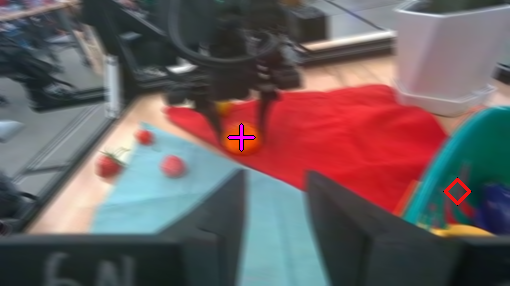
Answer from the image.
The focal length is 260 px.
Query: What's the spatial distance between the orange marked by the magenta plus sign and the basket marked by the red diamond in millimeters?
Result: Best guess: 249 millimeters.
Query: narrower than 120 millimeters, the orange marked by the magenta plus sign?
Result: yes
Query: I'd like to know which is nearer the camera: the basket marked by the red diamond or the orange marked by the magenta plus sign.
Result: Pretty sure it's the basket.
